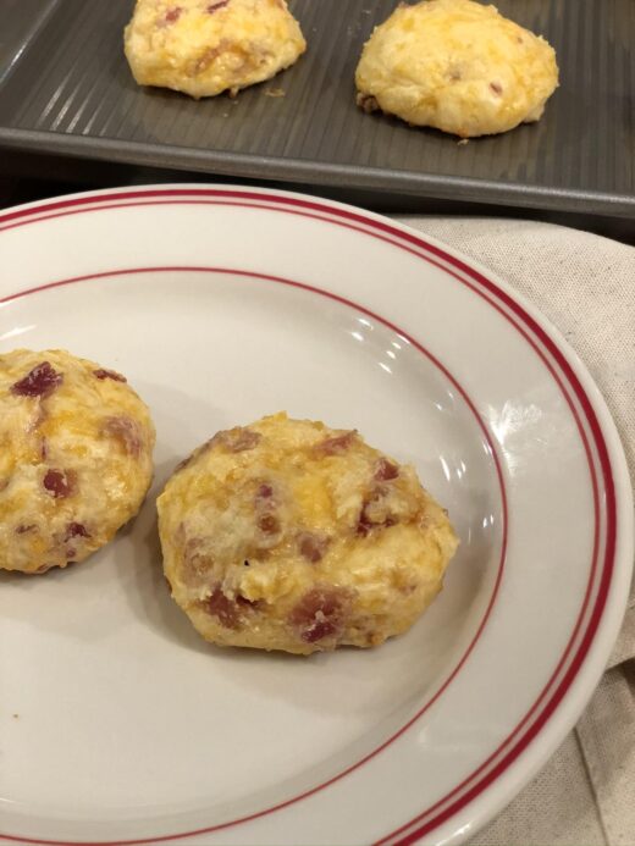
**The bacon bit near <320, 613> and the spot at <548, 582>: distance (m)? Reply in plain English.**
Around 0.059 m, point to point.

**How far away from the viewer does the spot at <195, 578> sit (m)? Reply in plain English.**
Roughly 0.342 m.

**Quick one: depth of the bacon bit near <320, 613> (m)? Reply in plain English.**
About 0.333 m.

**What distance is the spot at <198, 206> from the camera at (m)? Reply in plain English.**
0.439 m from the camera.

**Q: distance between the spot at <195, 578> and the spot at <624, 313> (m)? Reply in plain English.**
0.180 m or so.

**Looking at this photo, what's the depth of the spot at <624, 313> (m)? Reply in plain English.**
Estimated at 0.441 m.

